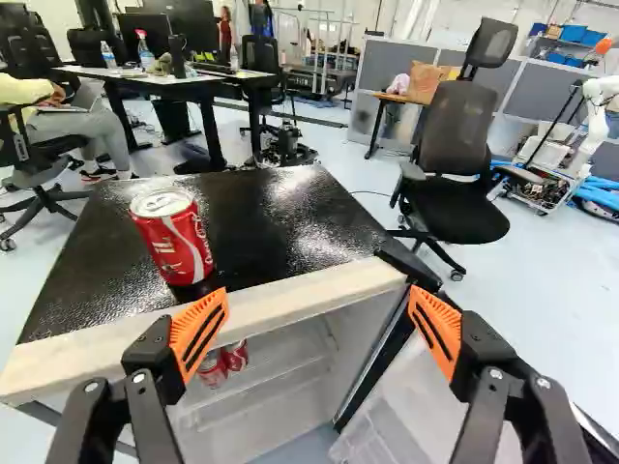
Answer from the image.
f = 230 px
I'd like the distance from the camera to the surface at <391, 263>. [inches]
The distance between the lens and the surface at <391, 263> is 13.2 in.

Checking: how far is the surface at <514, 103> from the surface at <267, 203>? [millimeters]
The surface at <514, 103> and the surface at <267, 203> sit about 3510 mm from each other.

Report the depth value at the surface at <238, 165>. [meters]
The depth of the surface at <238, 165> is 2.462 m.

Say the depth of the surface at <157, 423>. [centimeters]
The surface at <157, 423> appears at a camera distance of 8.5 cm.

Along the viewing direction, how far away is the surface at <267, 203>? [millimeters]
The surface at <267, 203> appears at a camera distance of 433 mm.

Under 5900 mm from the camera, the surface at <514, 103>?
yep

